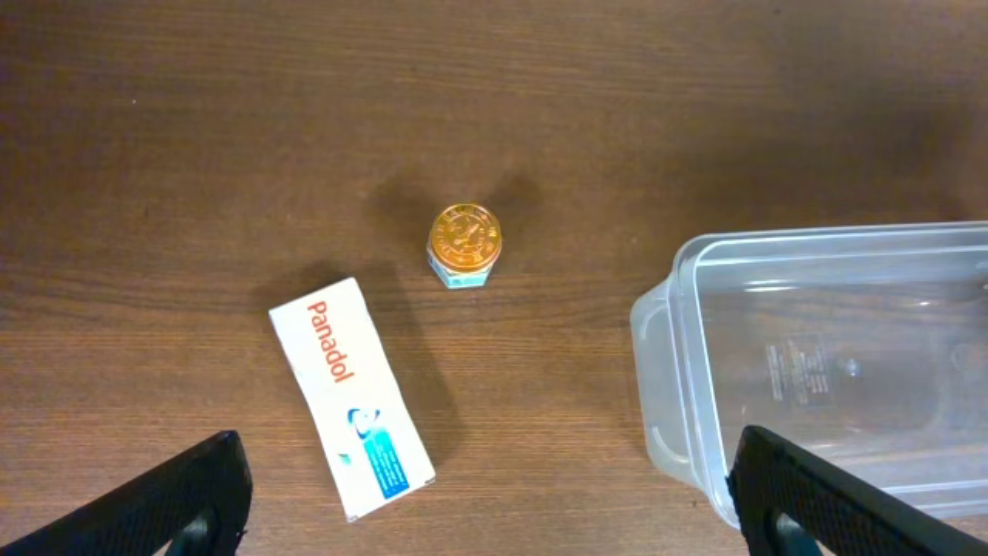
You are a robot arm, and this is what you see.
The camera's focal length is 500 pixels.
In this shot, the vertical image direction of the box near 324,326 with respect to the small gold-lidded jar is down.
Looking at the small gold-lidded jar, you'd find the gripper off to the right in this shot.
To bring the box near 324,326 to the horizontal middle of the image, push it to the right.
